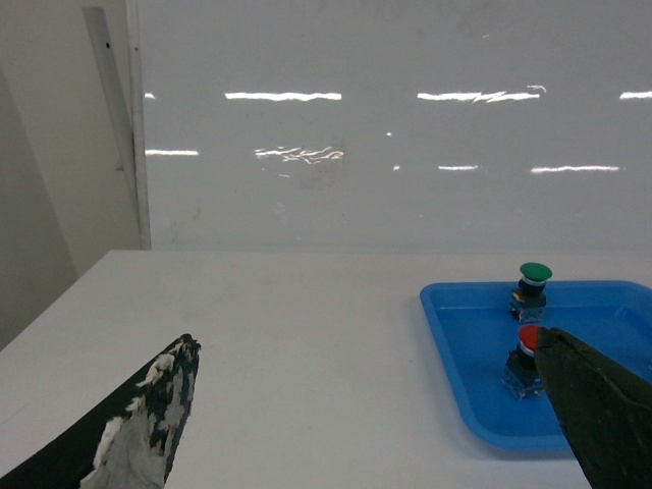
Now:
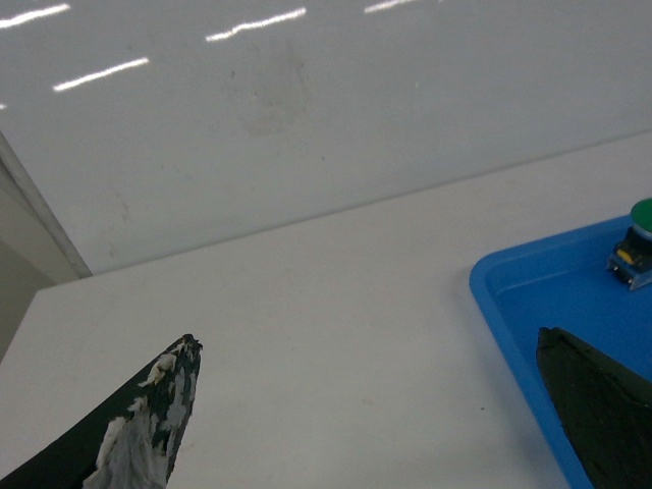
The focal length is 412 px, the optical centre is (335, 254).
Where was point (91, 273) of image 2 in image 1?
[152, 249]
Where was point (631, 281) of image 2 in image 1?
[519, 316]
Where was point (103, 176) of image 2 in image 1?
[193, 185]
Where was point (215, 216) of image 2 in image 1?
[257, 234]
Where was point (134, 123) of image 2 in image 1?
[230, 158]
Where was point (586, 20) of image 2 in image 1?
[523, 176]
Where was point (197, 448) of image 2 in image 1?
[213, 351]
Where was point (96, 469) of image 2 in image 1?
on the gripper
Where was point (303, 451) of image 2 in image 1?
[287, 364]
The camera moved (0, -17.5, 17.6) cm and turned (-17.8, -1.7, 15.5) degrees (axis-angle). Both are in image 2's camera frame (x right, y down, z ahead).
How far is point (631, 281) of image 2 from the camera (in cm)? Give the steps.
In image 1: (519, 316)
Lens distortion: small
Corrected for the turn = (519, 316) rotated by (17.8, 1.7, -15.5) degrees = (530, 133)
Shift in y = 133 − 281 = -148 px
Pixels from centre = 133 − 254 = -121 px
Depth = (focal length × move down − pixels from centre × move ahead) ÷ shift = (412 × (-17.5) − (-121) × 17.6) ÷ (-148) = (-7210 − (-2129.6)) ÷ (-148) = -5080.4 ÷ (-148) = 34.3 cm
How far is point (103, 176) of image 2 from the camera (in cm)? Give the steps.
In image 1: (193, 185)
Lens distortion: small
Corrected for the turn = (193, 185) rotated by (17.8, 1.7, -15.5) degrees = (162, 89)
Shift in y = 89 − 176 = -87 px
Pixels from centre = 89 − 254 = -165 px
Depth = (focal length × move down − pixels from centre × move ahead) ÷ shift = (412 × (-17.5) − (-165) × 17.6) ÷ (-87) = (-7210 − (-2904)) ÷ (-87) = -4306 ÷ (-87) = 49.5 cm
